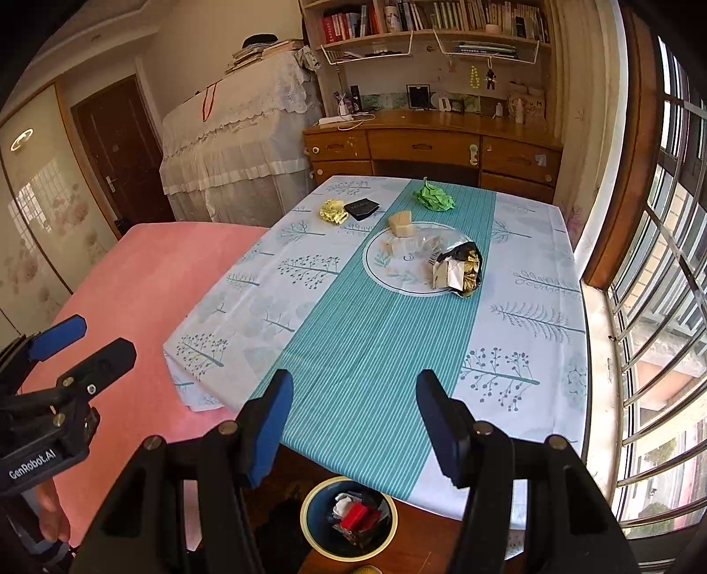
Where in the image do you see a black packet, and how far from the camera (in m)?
(361, 207), 0.574 m

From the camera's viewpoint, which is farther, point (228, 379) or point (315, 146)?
point (315, 146)

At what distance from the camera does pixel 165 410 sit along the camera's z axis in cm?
46.7

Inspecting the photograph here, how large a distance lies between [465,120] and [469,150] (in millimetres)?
239

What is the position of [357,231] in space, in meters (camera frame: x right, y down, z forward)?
(0.007, -0.146, 0.531)

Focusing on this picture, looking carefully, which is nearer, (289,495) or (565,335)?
(565,335)

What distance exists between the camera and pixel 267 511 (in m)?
0.707

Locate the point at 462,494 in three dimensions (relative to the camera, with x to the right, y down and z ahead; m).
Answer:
(0.110, 0.194, 0.209)

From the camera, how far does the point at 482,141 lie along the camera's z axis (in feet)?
2.714

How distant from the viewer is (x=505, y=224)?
47.9 cm

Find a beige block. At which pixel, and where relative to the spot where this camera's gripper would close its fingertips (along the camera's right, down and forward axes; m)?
(401, 224), offset (0.086, -0.185, 0.352)

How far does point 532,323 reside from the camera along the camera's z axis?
32.4 centimetres

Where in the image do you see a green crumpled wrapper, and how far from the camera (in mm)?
(434,197), 515 mm

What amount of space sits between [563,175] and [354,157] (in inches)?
36.10

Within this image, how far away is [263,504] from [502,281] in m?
0.993

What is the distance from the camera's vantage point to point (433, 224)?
50.8 cm

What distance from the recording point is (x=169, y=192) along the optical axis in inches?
69.88

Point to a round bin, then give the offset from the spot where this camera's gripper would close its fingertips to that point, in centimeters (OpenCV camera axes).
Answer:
(349, 519), offset (-1.4, 56.5, 45.0)

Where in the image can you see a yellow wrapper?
(334, 211)

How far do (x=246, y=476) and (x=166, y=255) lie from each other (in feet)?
3.870

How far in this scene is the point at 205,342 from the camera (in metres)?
0.401

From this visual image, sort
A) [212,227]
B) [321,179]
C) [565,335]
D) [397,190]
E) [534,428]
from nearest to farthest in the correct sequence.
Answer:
1. [534,428]
2. [565,335]
3. [397,190]
4. [212,227]
5. [321,179]
